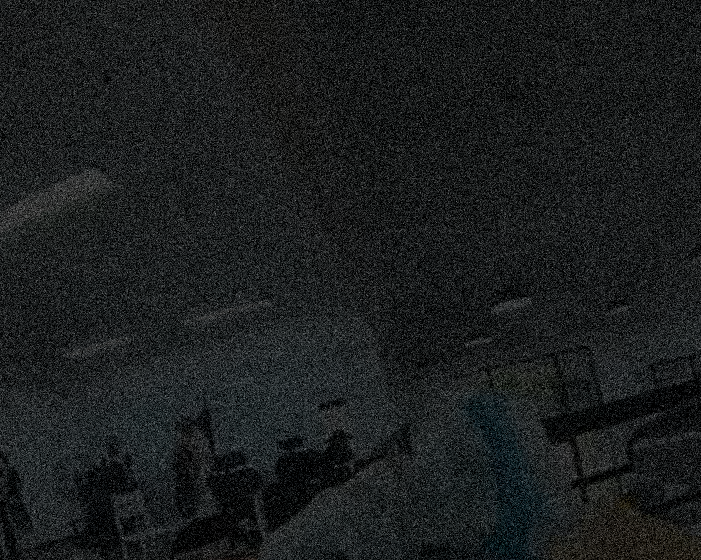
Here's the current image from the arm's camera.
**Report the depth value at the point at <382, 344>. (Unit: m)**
Close to 5.58m.

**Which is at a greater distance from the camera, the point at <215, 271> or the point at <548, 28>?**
Looks like the point at <215, 271>.

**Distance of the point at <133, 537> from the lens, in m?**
Its depth is about 3.28m.

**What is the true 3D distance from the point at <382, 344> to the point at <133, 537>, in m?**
That's roughly 3.83m.

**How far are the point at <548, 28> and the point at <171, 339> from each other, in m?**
Roughly 6.36m.

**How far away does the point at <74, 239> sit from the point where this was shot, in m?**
About 4.35m from the camera.

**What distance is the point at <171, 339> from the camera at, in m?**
That's 6.34m.

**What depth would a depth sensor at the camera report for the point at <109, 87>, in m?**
2.75m from the camera.

